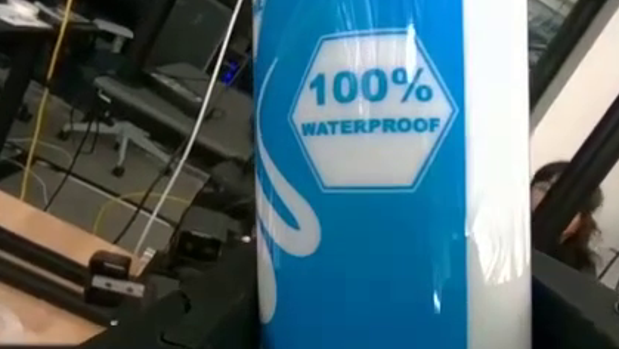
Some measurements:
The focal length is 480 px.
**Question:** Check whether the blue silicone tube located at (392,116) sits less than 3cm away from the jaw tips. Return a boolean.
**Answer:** false

